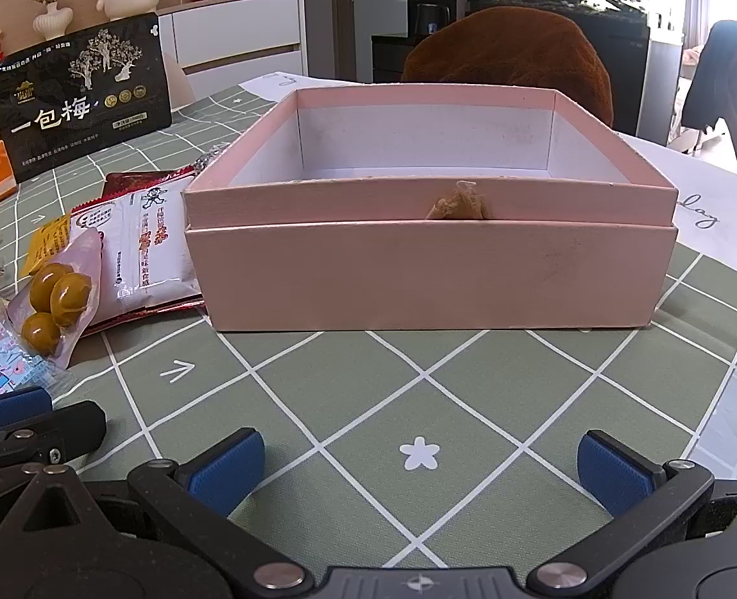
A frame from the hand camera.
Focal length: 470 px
Query: How do the spot at (441,17) and the spot at (285,210) compare, which is closer to the camera?
[A] the spot at (285,210)
[B] the spot at (441,17)
Result: A
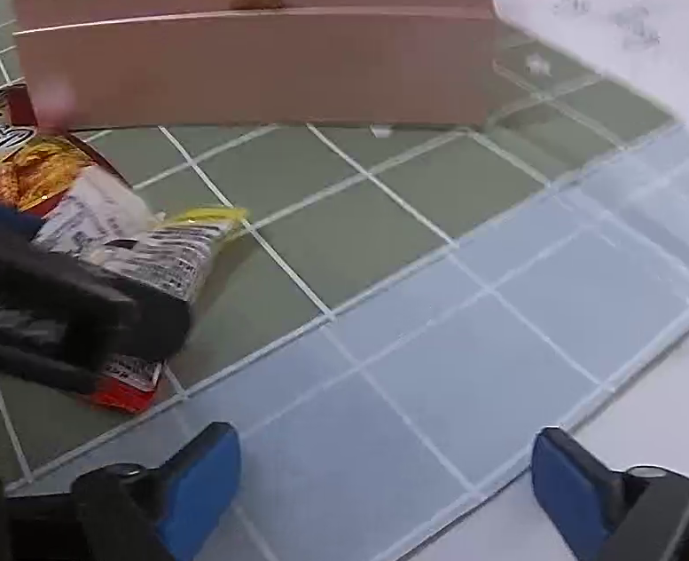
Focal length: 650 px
Query: How do the spot at (9,193) and the spot at (481,420) compare, which is closer to the camera?
[A] the spot at (9,193)
[B] the spot at (481,420)
Result: B
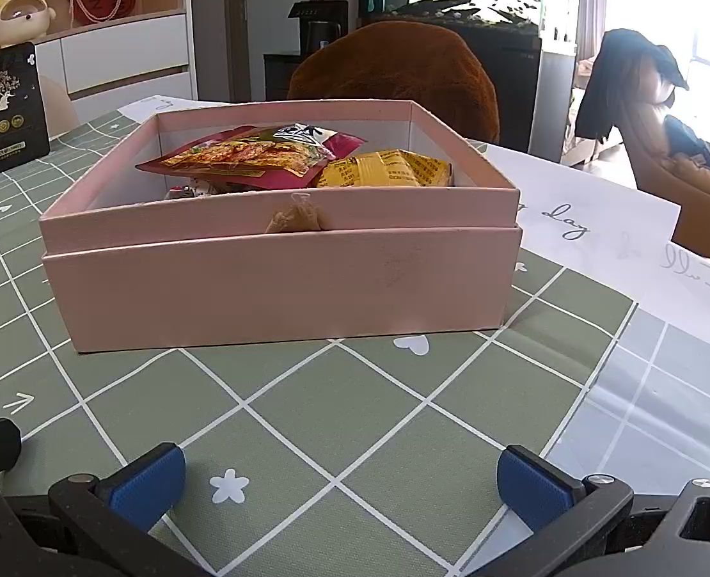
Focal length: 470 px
Query: How do the spot at (623,408) and the spot at (492,157) compare, which is closer to the camera?
[A] the spot at (623,408)
[B] the spot at (492,157)
Result: A
